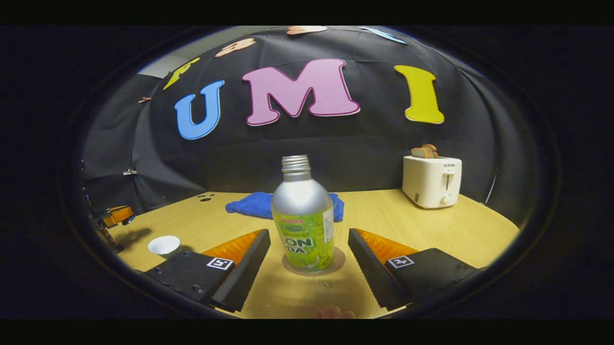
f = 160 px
[request] The toaster located at (432, 181) or the towel located at (254, 203), which one's closer?
[reply] toaster
[request] Quick check: how far is the toaster located at (432, 181) from the towel located at (254, 203), in meters?
[reply] 0.526
[request] which is nearer, the point at (364, 106) or the coaster located at (335, 260)
[reply] coaster located at (335, 260)
[request] which of the point at (318, 256) and the point at (225, 86) does the camera see from farther away
[reply] point at (225, 86)
[request] camera to the point at (194, 215) distance pls
In meters, please.
[reply] 0.422
